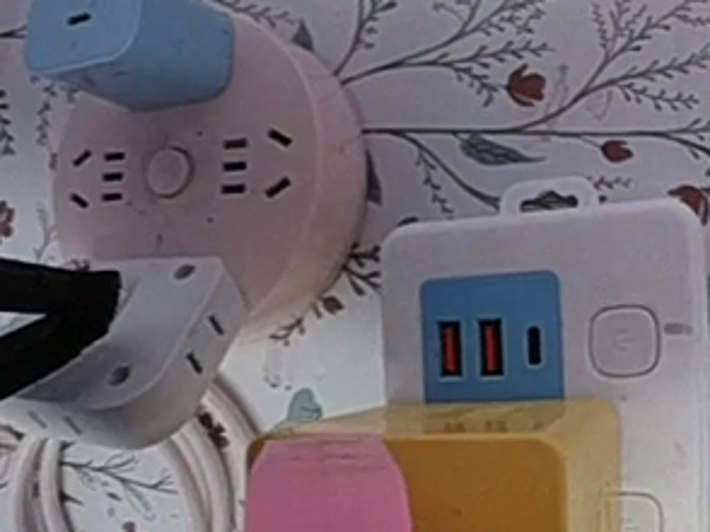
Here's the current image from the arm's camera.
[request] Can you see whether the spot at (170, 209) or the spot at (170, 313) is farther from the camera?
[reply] the spot at (170, 209)
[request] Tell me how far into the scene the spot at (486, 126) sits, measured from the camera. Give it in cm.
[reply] 22.5 centimeters
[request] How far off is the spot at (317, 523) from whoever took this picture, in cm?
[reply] 7.8 centimeters
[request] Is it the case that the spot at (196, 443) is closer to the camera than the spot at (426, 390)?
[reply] no
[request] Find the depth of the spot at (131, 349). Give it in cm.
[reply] 19.2 centimeters
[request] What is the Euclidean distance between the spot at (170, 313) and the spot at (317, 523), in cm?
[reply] 12.9 centimeters
